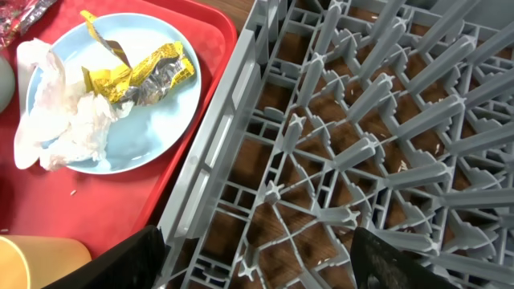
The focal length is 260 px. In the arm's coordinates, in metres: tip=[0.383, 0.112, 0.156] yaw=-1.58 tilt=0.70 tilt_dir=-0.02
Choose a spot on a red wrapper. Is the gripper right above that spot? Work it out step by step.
Red wrapper: pixel (22, 17)
Spot straight below the gripper: (253, 225)
Error right in the image ≈ -0.272 m
Error up in the image ≈ 0.230 m
Image right, in the arm's axes = (cos(yaw), sin(yaw)) = (cos(-1.58), sin(-1.58)) = (-0.009, -1.000)
Image up, in the arm's axes = (-sin(yaw), cos(yaw)) = (1.000, -0.009)
Move = error right * image right + error up * image up = -0.272 * (-0.009, -1.000) + 0.230 * (1.000, -0.009) = (0.232, 0.270) m
Target = tip + move = (0.383, 0.112) + (0.232, 0.270) = (0.615, 0.382) m
Distance to move = sqrt(0.232^2 + 0.270^2) = 0.356 m
Lined up (within 0.02 m)? 0.356 >= 0.02, so no
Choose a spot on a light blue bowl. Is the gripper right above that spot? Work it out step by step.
Light blue bowl: pixel (145, 132)
Spot straight below the gripper: (253, 225)
Error right in the image ≈ -0.114 m
Error up in the image ≈ 0.092 m
Image right, in the arm's axes = (cos(yaw), sin(yaw)) = (cos(-1.58), sin(-1.58)) = (-0.009, -1.000)
Image up, in the arm's axes = (-sin(yaw), cos(yaw)) = (1.000, -0.009)
Move = error right * image right + error up * image up = -0.114 * (-0.009, -1.000) + 0.092 * (1.000, -0.009) = (0.093, 0.113) m
Target = tip + move = (0.383, 0.112) + (0.093, 0.113) = (0.476, 0.225) m
Distance to move = sqrt(0.093^2 + 0.113^2) = 0.146 m
Lined up (within 0.02 m)? 0.146 >= 0.02, so no
